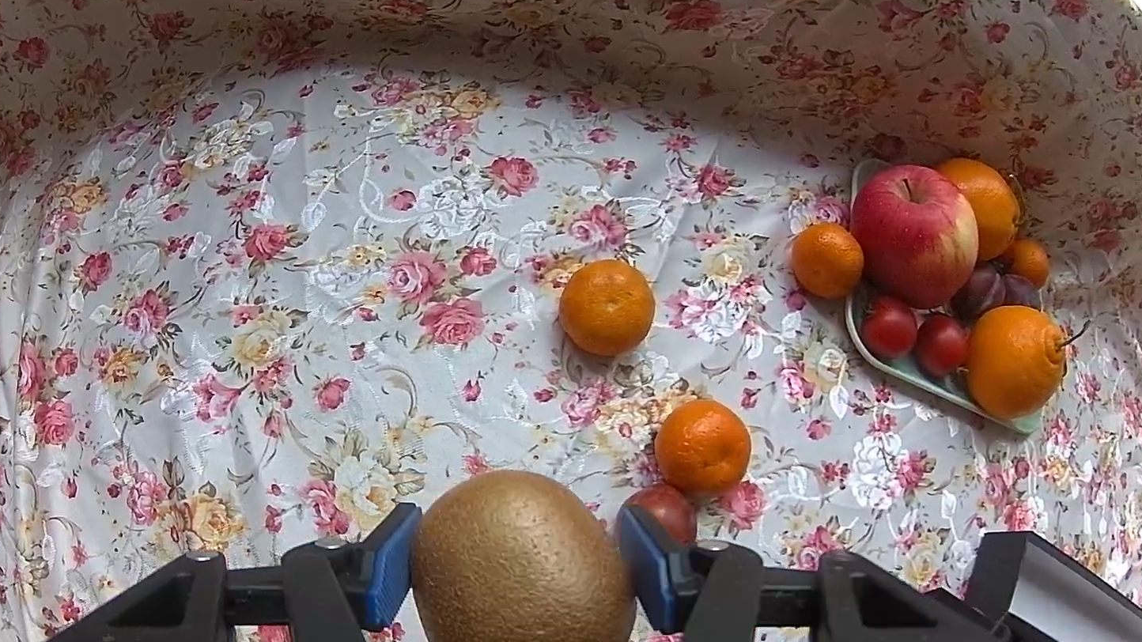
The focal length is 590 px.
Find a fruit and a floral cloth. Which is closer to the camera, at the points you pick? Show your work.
Fruit: at (518, 579), depth ≈ 11.1 cm
Floral cloth: at (259, 161), depth ≈ 29.5 cm
Compare the depths: 11.1 < 29.5
Closer to the camera: fruit
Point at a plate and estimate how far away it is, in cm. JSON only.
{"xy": [905, 368], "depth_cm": 29.3}
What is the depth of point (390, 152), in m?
0.30
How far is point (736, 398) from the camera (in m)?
0.28
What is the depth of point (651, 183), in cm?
30.7
